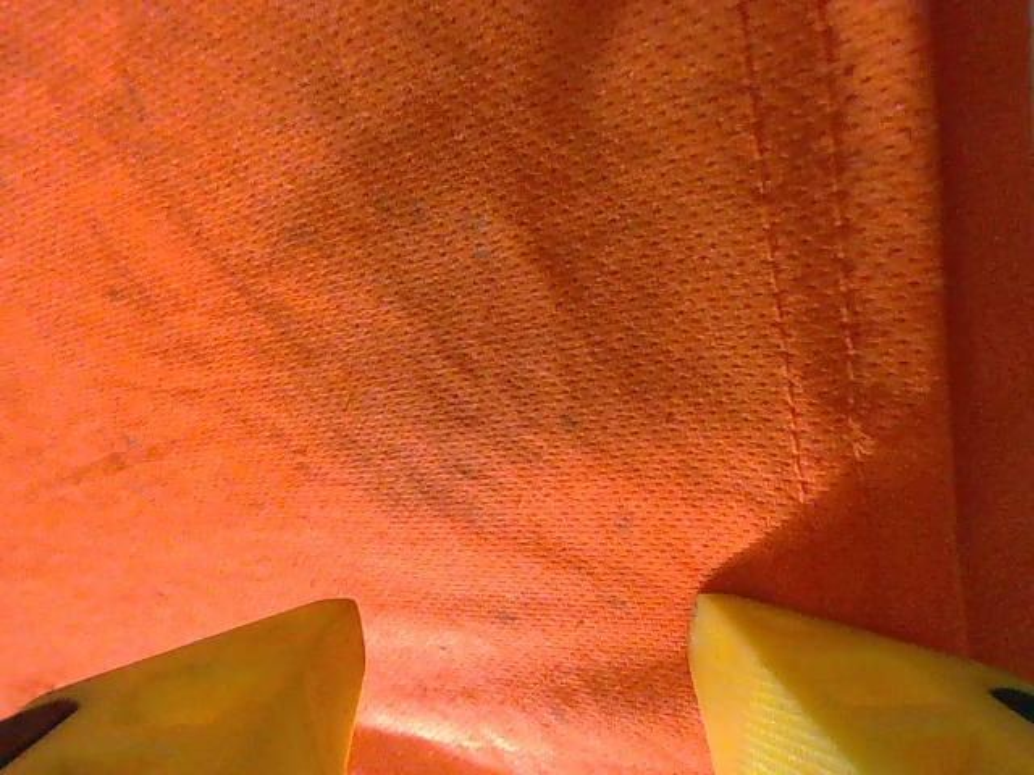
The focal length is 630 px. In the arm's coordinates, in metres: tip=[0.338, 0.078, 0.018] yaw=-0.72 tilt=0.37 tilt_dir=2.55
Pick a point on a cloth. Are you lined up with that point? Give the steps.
Cloth: pixel (514, 326)
Spot straight below the gripper: (544, 596)
Offset right in the picture: about -0.005 m
Offset up in the picture: about 0.044 m
Picture right, in the arm's axes = (cos(yaw), sin(yaw)) = (cos(-0.72), sin(-0.72)) = (0.752, -0.659)
Picture up, in the arm's axes = (-sin(yaw), cos(yaw)) = (0.659, 0.752)
Move = offset right * picture right + offset up * picture up = -0.005 * (0.752, -0.659) + 0.044 * (0.659, 0.752) = (0.025, 0.036) m
Goal = tip + move = (0.338, 0.078) + (0.025, 0.036) = (0.363, 0.114) m
Distance to move = sqrt(0.025^2 + 0.036^2) = 0.044 m
Lined up (within 0.02 m)? 0.044 >= 0.02, so no
